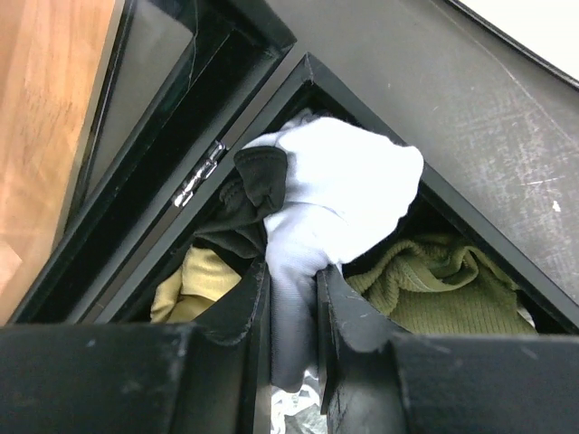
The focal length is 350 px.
**Question:** Please tell me the depth of the spot at 472,159 as seen from the camera.
**Answer:** 18.2 centimeters

**Question:** How far is the spot at 250,74 from where the picture was taken?
**Answer:** 11.4 centimeters

**Question:** Check if the spot at 100,224 is closer to camera than the spot at 179,18. Reply YES or NO.
**Answer:** YES

**Question:** Could you tell me how far apart the spot at 63,129 and the spot at 179,18 really are?
**Answer:** 8.9 centimeters

**Question:** What's the camera's distance to the spot at 366,138?
**Answer:** 12.1 centimeters

